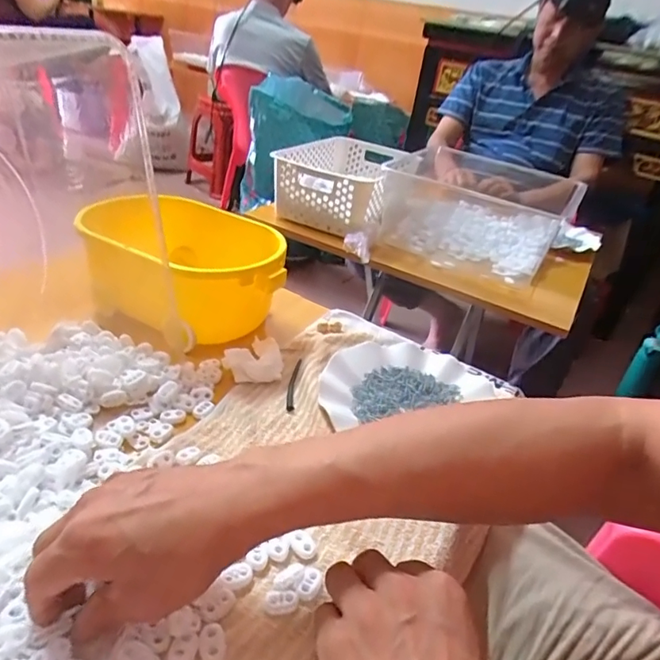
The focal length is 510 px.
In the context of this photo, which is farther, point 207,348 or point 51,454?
point 207,348

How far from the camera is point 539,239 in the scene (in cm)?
97.8

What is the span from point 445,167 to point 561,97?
472 mm

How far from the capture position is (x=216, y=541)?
27.0cm

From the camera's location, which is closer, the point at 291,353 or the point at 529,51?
the point at 291,353

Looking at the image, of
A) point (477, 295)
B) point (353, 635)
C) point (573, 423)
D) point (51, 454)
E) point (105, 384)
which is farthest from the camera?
point (477, 295)

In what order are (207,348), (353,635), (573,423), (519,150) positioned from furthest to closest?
(519,150), (207,348), (573,423), (353,635)

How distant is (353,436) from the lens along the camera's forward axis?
31.6cm

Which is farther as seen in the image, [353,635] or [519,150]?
[519,150]

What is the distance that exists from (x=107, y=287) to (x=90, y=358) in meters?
0.109

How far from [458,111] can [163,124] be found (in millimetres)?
1735

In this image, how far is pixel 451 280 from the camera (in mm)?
829

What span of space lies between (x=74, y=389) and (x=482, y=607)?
0.388 meters

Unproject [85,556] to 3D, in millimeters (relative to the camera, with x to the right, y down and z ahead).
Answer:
(-124, 115, 256)

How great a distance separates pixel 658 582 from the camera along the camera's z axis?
432 mm

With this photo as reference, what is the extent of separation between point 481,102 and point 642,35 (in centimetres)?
71.1

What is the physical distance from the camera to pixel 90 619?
290 millimetres

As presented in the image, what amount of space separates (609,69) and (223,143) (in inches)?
59.75

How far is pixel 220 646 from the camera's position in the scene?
11.77 inches

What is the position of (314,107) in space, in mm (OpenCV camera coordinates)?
(-54, -777, 1765)

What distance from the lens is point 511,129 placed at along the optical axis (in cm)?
153.6

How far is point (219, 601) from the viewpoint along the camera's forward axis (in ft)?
1.049

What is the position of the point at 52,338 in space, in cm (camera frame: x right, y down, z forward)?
(-27.9, 0.8, 50.9)
